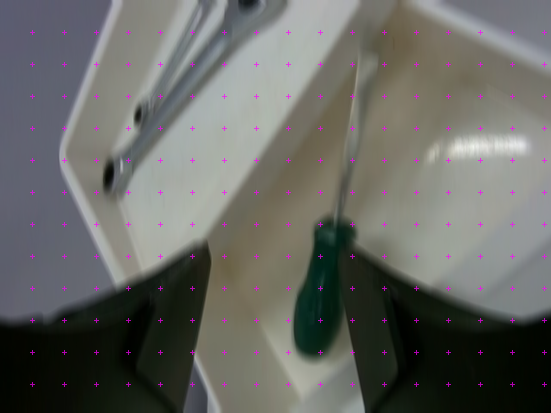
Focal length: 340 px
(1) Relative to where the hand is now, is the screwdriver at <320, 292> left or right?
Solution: right
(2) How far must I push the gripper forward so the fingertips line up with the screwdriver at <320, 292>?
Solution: around 0.009 meters
